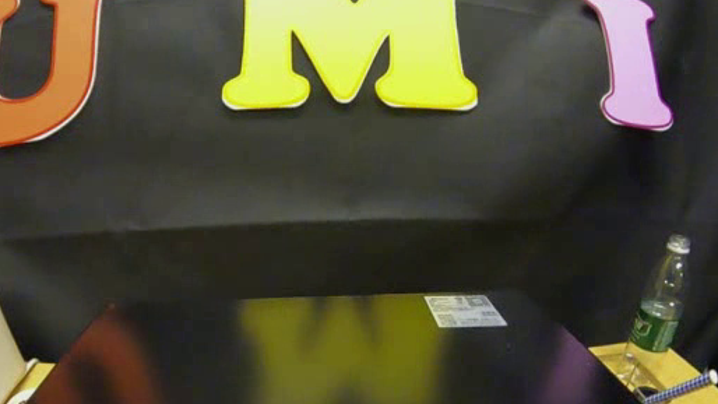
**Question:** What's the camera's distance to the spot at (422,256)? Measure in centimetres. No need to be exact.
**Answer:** 59 centimetres

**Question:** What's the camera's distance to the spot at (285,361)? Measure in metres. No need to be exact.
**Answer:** 0.20 metres

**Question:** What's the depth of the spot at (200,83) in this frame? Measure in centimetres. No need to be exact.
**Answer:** 53 centimetres

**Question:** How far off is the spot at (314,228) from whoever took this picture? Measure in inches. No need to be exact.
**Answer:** 22 inches

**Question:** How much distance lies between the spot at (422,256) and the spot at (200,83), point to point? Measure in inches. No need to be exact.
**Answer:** 15 inches

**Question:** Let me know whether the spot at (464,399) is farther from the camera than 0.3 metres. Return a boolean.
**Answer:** false

